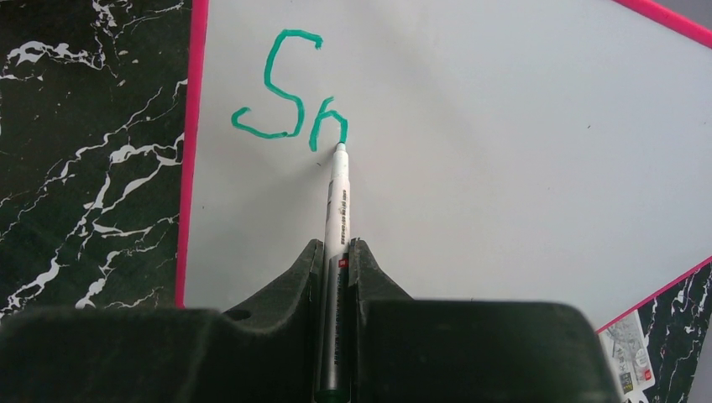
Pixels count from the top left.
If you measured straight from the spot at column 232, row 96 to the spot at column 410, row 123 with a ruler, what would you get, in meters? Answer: It's about 0.088 m.
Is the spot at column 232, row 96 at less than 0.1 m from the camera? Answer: No.
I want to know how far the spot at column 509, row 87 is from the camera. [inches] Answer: Roughly 7.0 in from the viewpoint.
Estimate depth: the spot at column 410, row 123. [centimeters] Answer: I'd say 18.8 cm.
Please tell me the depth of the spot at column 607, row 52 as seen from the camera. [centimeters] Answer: Around 17.1 cm.
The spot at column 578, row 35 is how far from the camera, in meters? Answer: Looks like 0.164 m.
